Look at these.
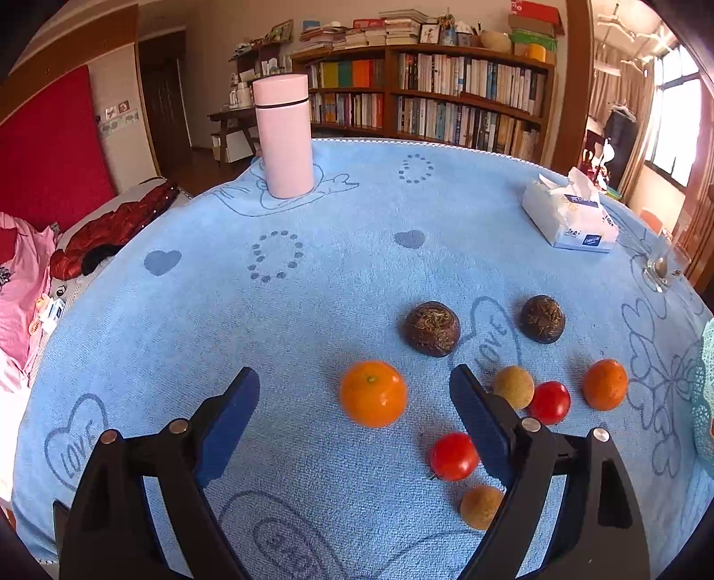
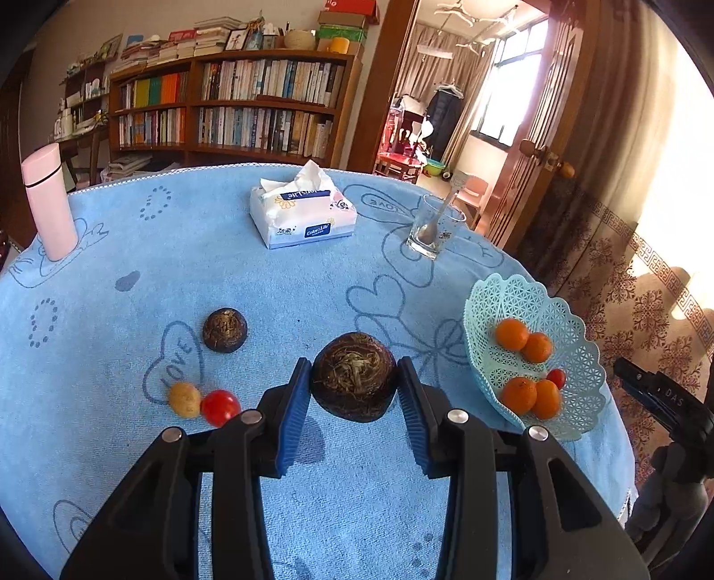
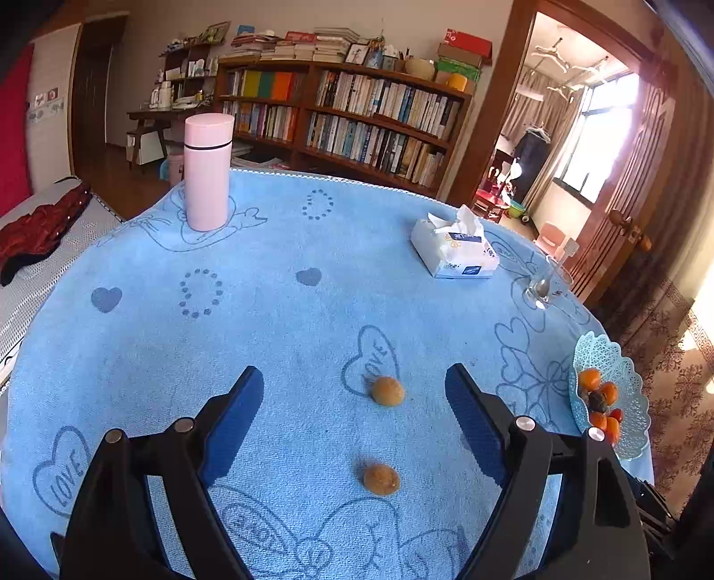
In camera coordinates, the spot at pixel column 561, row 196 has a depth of 295.2 cm.
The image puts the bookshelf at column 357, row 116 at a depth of 117.0 cm.
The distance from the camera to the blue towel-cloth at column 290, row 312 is 27.4 cm.
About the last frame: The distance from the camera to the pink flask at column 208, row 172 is 28.3 cm.
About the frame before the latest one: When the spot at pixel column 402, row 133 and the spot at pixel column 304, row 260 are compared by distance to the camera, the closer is the spot at pixel column 304, row 260.
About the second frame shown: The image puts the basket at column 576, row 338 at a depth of 27.1 cm.
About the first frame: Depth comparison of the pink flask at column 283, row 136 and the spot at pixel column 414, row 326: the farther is the pink flask at column 283, row 136.
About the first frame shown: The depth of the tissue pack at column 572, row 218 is 23.2 cm.
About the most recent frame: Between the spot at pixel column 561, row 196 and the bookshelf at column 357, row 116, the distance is 352.4 cm.
